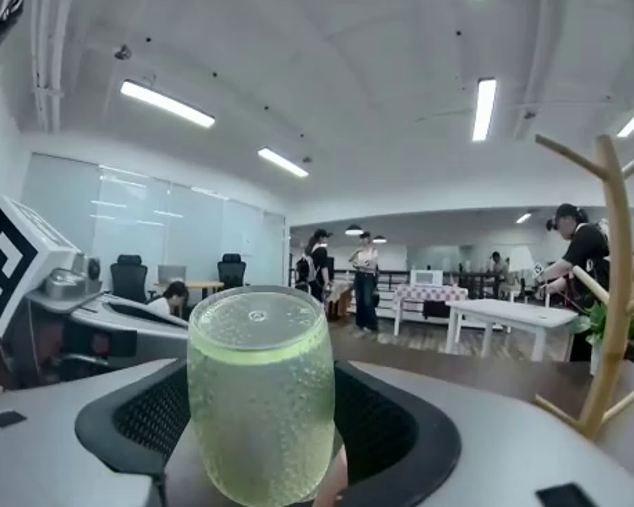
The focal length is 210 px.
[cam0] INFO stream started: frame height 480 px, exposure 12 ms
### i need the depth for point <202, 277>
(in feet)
10.8

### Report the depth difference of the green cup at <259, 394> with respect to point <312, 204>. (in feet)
-16.7

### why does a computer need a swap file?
It gives the system disk space to move memory pages into when RAM runs low.

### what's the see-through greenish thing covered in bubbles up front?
a cup

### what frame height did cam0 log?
It logged a frame height of 480 px.

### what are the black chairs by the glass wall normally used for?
They're for sitting on, usually at a desk.

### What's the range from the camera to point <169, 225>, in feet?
9.2

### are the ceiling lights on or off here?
The ceiling lights are on.

